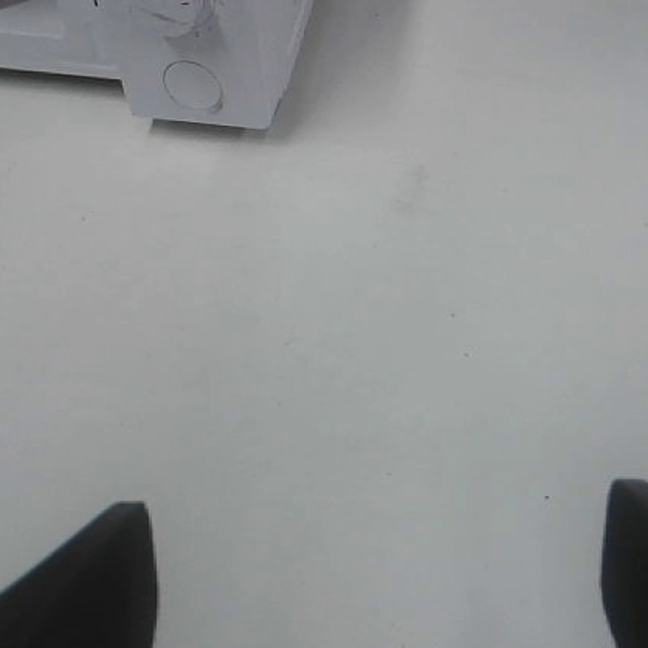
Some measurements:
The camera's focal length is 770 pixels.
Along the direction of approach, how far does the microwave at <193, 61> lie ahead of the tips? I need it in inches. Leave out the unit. 15.4
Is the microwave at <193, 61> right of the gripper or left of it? left
